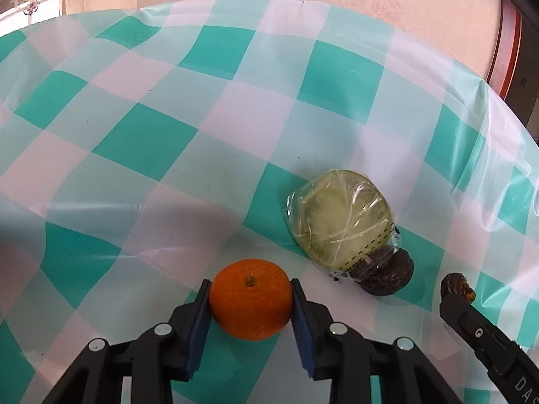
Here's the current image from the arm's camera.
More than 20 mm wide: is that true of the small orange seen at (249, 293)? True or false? true
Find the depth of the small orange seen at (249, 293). around 3.8 in
